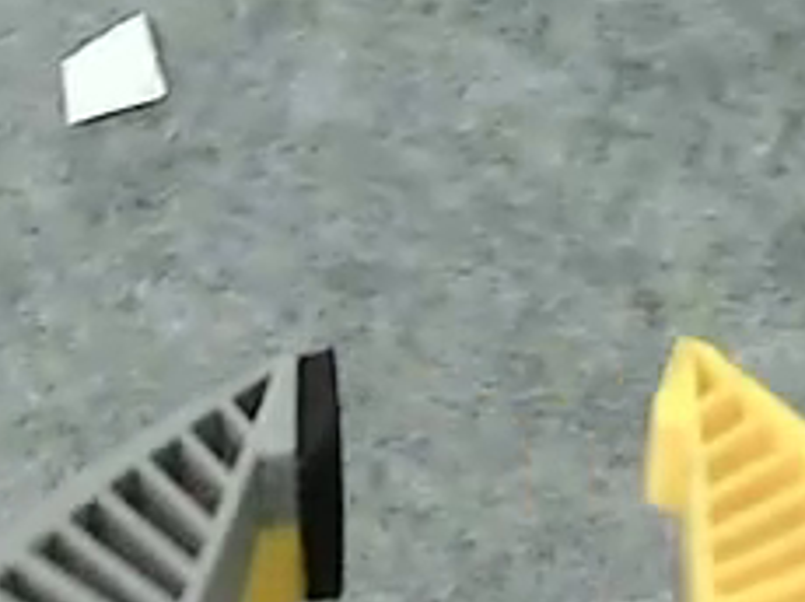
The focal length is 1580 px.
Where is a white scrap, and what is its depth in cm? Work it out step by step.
Location: (113, 71)
Opposite edges: (61, 83), (158, 55)
Apparent size = sqrt((158 - 61)^2 + (83 - 55)^2) = 101 px
Physical size ≈ 1.4 cm
Depth = focal length * physical size / apparent size = 1580 * 1.4 / 101 = 21.9 cm
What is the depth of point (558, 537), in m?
0.195
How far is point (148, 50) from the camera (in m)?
0.222
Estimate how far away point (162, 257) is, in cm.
21.4
